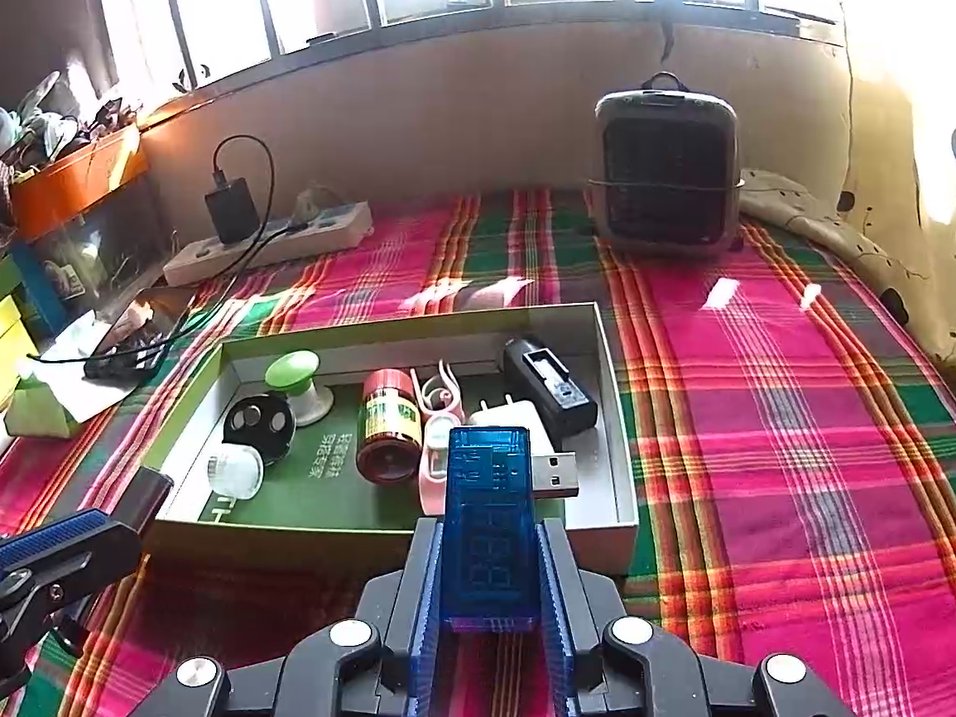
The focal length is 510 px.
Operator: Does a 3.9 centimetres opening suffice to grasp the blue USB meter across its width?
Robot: Yes.
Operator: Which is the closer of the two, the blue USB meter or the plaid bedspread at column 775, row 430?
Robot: blue USB meter
